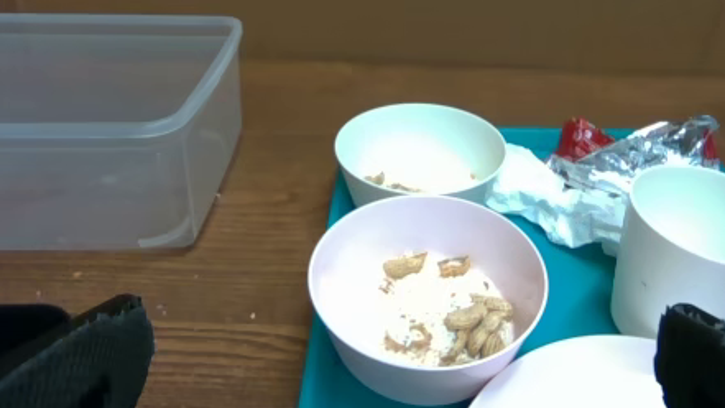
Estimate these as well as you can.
Query: Okay so which is closer to the fingers, the teal tray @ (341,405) or the bowl @ (410,224)?
Result: the teal tray
